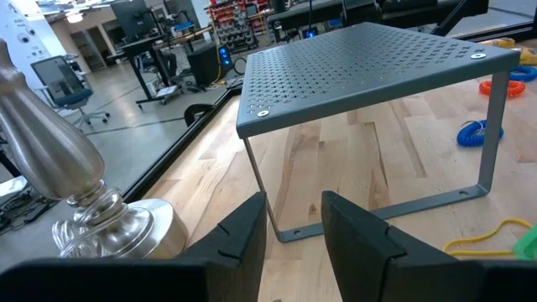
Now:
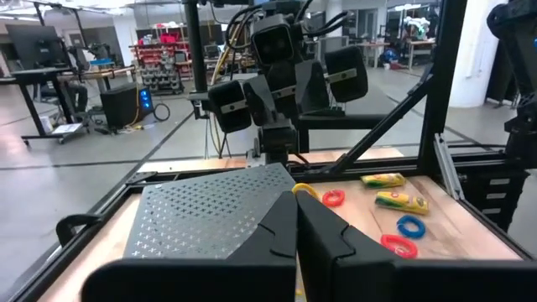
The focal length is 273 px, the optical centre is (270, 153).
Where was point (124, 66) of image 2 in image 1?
[203, 28]
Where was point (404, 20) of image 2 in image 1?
out of view
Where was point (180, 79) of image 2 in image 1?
[254, 33]
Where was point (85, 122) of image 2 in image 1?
[178, 84]
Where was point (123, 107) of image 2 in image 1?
[208, 65]
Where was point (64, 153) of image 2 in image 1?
[167, 112]
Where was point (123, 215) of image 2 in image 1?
[229, 109]
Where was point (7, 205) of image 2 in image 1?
[136, 152]
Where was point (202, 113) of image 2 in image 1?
[282, 35]
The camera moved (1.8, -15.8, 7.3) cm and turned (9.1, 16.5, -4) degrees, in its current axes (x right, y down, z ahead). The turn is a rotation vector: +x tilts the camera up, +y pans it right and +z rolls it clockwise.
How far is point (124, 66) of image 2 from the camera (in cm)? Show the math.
In image 1: (203, 28)
Lens distortion: small
Without the rotation = (203, 28) rotated by (-9.1, -16.5, 4) degrees = (126, 59)
Shift in y = 59 - 66 = -7 px, too small to triangulate
Estimated depth ≈ 477.0 cm
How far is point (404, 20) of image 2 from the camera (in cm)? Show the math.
In image 1: out of view, so can't triangulate
Estimated depth ≈ 475.6 cm
